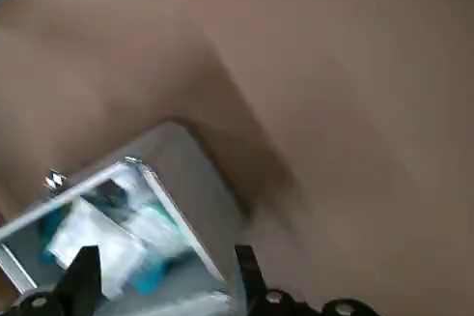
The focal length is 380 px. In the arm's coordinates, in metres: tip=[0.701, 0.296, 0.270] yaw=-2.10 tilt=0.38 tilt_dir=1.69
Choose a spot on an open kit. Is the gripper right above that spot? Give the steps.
Open kit: pixel (120, 232)
Going straight down, the gripper lands at: (258, 97)
Error right in the image ≈ -0.139 m
Error up in the image ≈ -0.150 m
Image right, in the arm's axes = (cos(yaw), sin(yaw)) = (cos(-2.10), sin(-2.10)) = (-0.505, -0.863)
Image up, in the arm's axes = (-sin(yaw), cos(yaw)) = (0.863, -0.505)
Move = error right × image right + error up × image up = -0.139 × (-0.505, -0.863) + (-0.150) × (0.863, -0.505) = (-0.059, 0.196) m
New position = tip + move = (0.701, 0.296) + (-0.059, 0.196) = (0.642, 0.492) m
Length of the move = √((-0.059)² + 0.196²) = 0.205 m
Lined up (within 0.02 m)? 0.205 ≥ 0.02, so no
